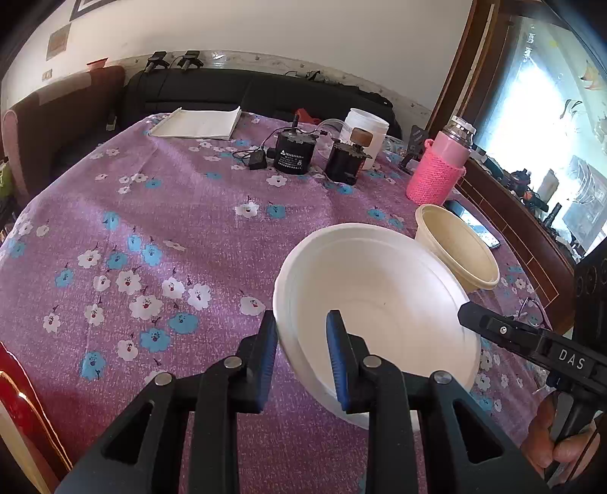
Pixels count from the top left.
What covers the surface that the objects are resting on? A purple cloth with white and blue flowers.
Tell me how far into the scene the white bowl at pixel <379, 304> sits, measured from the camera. roughly 17.9 cm
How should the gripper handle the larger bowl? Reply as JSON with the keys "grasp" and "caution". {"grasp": "pinch the rim with one jaw inside and one outside", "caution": "grip gently and avoid knocking the smaller bowl beside it"}
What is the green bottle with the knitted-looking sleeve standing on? The bottle is pink, not green; it's on the table.
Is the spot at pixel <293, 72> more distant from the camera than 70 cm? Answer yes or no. yes
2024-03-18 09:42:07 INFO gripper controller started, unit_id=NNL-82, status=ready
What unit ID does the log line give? The unit ID in the log line is NNL-82.
